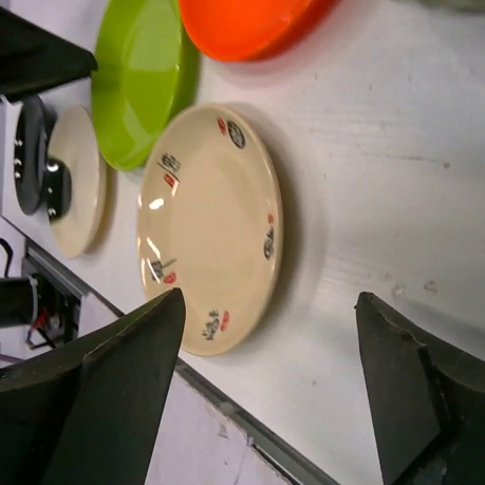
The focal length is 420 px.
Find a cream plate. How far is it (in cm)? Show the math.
Position in the image: (210, 208)
Edge pixels: (210, 105), (210, 355)
Size in pixels = 355 − 105 = 250 px
True size ≈ 14.8 cm
Distance = focal length × true size ÷ size in pixels = 420 × 14.8 ÷ 250 = 24.9 cm
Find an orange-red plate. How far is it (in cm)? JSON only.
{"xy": [231, 25], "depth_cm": 23.1}
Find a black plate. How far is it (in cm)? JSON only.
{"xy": [35, 123], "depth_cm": 50.4}
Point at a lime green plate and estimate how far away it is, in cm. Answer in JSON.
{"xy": [143, 86], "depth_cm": 32.0}
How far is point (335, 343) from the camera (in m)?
0.196
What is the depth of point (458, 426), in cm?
6.1
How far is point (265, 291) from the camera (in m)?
0.216
